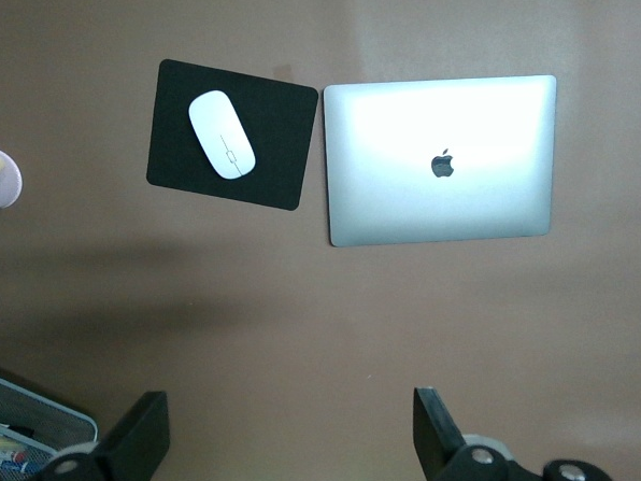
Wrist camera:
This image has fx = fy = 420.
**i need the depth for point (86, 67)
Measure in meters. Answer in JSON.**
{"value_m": 0.526}

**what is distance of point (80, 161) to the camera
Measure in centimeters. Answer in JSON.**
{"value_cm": 54.8}

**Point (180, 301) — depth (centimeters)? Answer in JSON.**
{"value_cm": 58.6}

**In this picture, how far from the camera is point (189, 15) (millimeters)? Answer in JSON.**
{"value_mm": 518}

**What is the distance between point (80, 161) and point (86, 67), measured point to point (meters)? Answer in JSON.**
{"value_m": 0.120}

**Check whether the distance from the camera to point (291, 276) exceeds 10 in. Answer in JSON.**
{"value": true}

